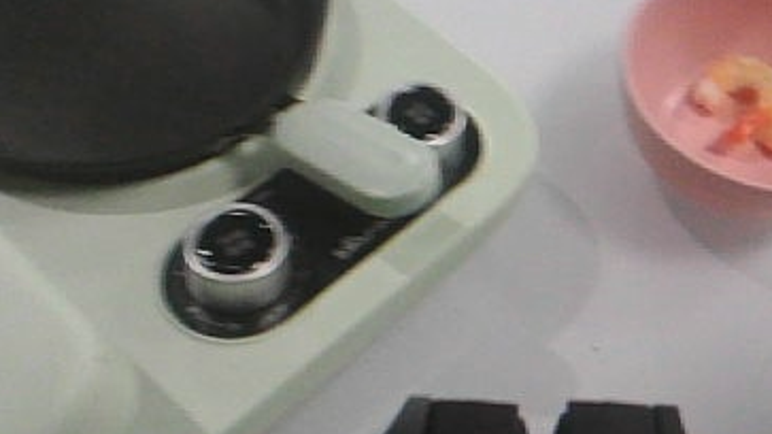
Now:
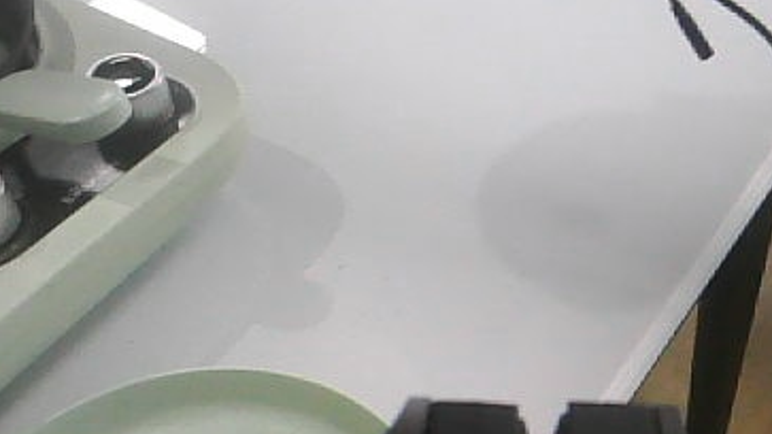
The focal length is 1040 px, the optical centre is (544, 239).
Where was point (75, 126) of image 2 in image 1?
[381, 200]
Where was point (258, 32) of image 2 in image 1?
[530, 23]
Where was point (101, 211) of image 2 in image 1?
[375, 277]
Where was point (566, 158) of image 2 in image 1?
out of view
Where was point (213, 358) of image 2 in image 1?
out of view
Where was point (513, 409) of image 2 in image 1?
on the gripper
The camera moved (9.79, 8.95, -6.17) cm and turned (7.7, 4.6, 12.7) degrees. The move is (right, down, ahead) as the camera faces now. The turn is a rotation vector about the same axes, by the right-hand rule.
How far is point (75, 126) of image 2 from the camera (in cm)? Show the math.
Match in image 1: (381, 200)
Lens distortion: small
Corrected for the turn = (381, 200) rotated by (-7.7, -4.6, -12.7) degrees = (304, 387)
Disparity in y = 387 − 126 = 261 px
Pixels from centre = 387 − 239 = 148 px
Depth = (focal length × move down − pixels from centre × move ahead) ÷ disparity = (1040 × 8.95 − 148 × (-6.17)) ÷ 261 = (9308 − (-913.16)) ÷ 261 = 10221.16 ÷ 261 = 39.2 cm
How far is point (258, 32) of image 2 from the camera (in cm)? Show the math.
Match in image 1: (530, 23)
Lens distortion: small
Corrected for the turn = (530, 23) rotated by (-7.7, -4.6, -12.7) degrees = (416, 181)
Disparity in x = 416 − 258 = 158 px
Pixels from centre = 416 − 544 = -128 px
Depth = (focal length × move right − pixels from centre × move ahead) ÷ disparity = (1040 × 9.79 − (-128) × (-6.17)) ÷ 158 = (10181.6 − 789.76) ÷ 158 = 9391.84 ÷ 158 = 59.4 cm
